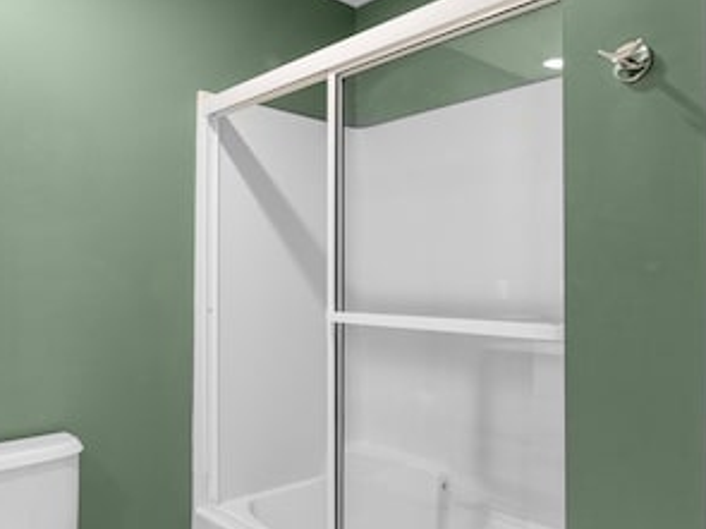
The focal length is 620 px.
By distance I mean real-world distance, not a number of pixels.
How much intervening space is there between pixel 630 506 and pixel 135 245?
68.4 inches

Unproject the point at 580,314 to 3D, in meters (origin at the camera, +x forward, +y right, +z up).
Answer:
(1.08, 0.40, -0.09)

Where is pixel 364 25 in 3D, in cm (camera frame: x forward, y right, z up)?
(288, 5, 110)

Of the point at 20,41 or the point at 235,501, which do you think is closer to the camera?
the point at 20,41

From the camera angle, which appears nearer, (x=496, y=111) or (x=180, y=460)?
(x=496, y=111)

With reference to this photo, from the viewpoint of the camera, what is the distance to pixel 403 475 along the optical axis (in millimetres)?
2000

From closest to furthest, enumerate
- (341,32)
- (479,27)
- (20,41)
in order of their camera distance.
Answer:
(479,27) → (20,41) → (341,32)

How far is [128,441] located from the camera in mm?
2138

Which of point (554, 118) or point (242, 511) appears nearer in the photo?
point (554, 118)

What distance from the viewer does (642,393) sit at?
1.00 m

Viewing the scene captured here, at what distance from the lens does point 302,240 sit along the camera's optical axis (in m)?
2.44

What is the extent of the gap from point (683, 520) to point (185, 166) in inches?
75.0

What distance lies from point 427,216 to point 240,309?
891 millimetres

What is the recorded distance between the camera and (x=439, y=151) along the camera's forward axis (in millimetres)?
1895

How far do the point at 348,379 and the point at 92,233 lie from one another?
0.98 metres

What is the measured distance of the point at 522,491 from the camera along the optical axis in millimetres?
1783

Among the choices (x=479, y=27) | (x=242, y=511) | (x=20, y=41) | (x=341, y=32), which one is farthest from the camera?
(x=341, y=32)

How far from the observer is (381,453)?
202cm

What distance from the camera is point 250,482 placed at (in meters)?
2.38

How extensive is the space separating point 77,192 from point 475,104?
1.30 metres

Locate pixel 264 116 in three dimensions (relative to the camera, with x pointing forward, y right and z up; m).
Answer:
(2.39, -0.34, 0.57)

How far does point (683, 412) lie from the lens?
95cm

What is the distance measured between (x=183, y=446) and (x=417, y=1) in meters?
2.04
